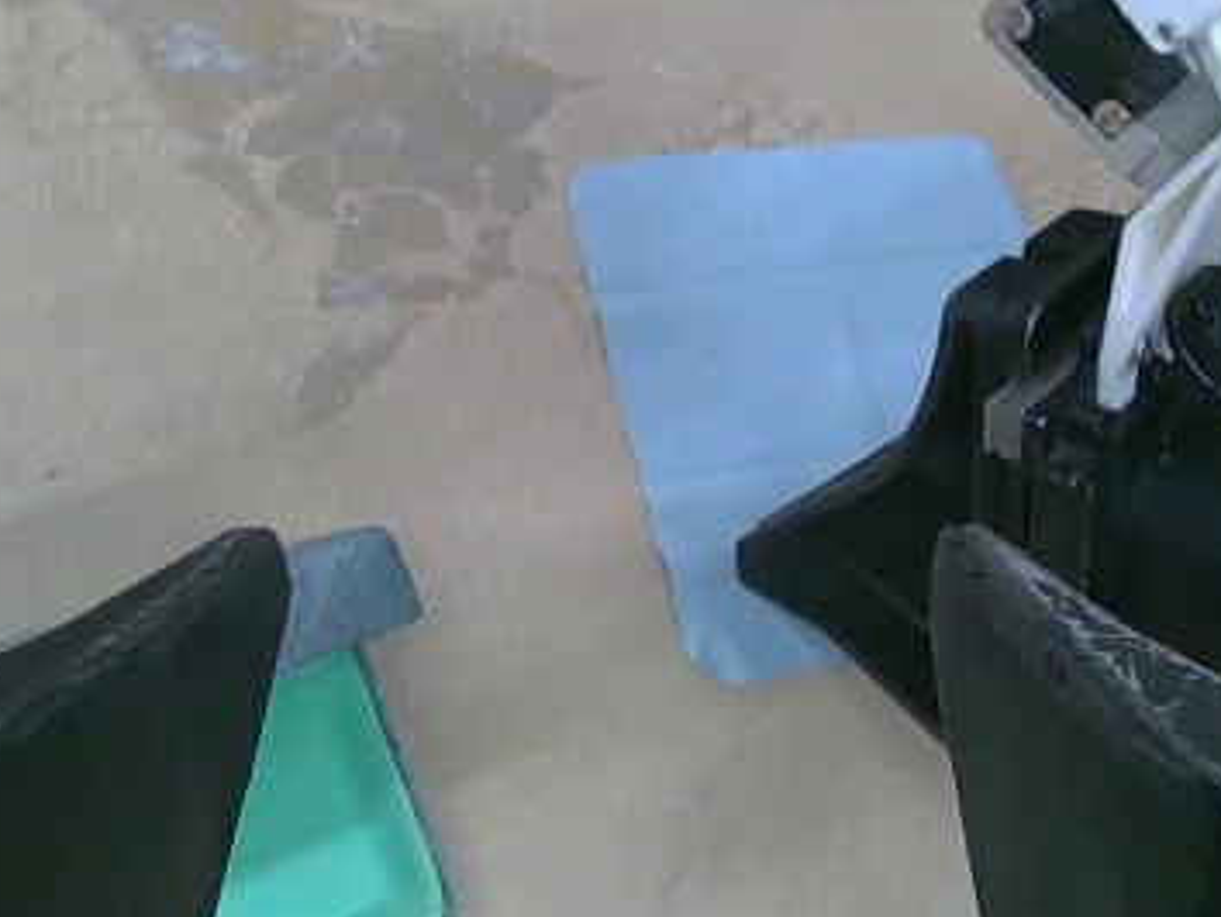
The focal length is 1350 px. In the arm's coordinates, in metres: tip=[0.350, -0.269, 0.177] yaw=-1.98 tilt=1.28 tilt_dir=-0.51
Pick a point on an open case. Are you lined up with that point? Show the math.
Open case: pixel (346, 846)
Going straight down, the gripper lands at: (407, 739)
Offset right in the picture ~ -0.009 m
Offset up in the picture ~ -0.019 m
Picture right, in the arm's axes = (cos(yaw), sin(yaw)) = (cos(-1.98), sin(-1.98)) = (-0.398, -0.917)
Picture up, in the arm's axes = (-sin(yaw), cos(yaw)) = (0.917, -0.398)
Move = offset right * picture right + offset up * picture up = -0.009 * (-0.398, -0.917) + (-0.019) * (0.917, -0.398) = (-0.014, 0.016) m
New position = tip + move = (0.350, -0.269) + (-0.014, 0.016) = (0.336, -0.253) m
Distance to move = sqrt((-0.014)**2 + 0.016**2) = 0.021 m
Lined up (within 0.02 m)? 0.021 >= 0.02, so no
